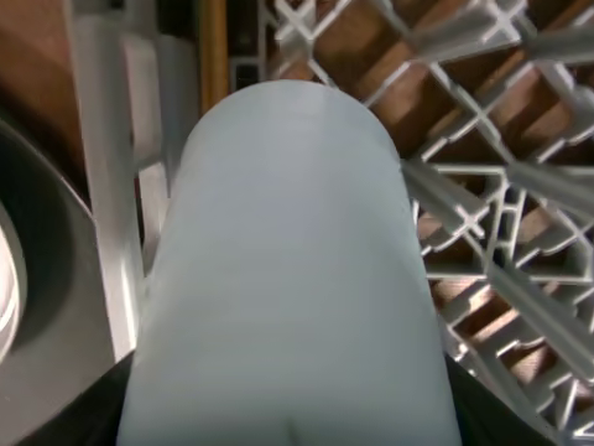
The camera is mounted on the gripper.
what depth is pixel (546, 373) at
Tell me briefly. That's 23.9 centimetres.
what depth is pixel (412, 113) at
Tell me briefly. That's 19.9 centimetres.
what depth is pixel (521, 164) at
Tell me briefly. That's 19.0 centimetres.
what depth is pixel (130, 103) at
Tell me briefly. That's 11.4 centimetres.
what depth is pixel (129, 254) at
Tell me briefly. That's 12.2 centimetres.
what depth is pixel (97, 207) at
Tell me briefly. That's 11.4 centimetres.
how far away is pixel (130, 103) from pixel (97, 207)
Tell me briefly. They're about 3.2 centimetres apart.
